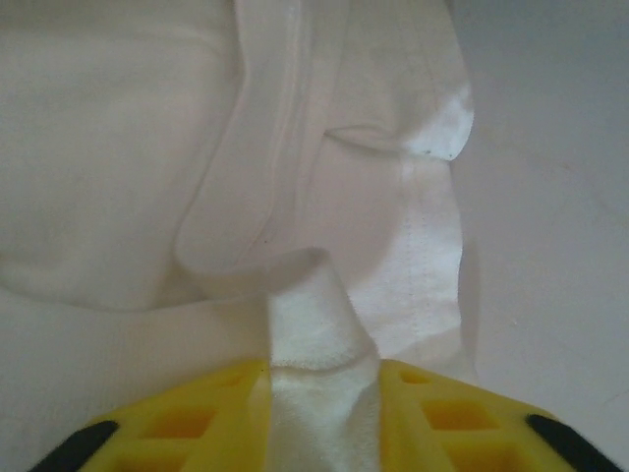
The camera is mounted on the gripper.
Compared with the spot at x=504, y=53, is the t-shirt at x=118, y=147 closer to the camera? yes
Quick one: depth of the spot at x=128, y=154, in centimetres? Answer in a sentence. The spot at x=128, y=154 has a depth from the camera of 12 centimetres.
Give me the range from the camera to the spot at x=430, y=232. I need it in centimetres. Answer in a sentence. The distance between the lens and the spot at x=430, y=232 is 14 centimetres.
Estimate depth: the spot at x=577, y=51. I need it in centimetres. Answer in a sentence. From the viewpoint of this photo, the spot at x=577, y=51 is 17 centimetres away.
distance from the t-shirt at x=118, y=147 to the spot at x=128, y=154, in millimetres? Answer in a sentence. From the t-shirt at x=118, y=147 to the spot at x=128, y=154 it is 3 millimetres.
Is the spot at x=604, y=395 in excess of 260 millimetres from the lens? no
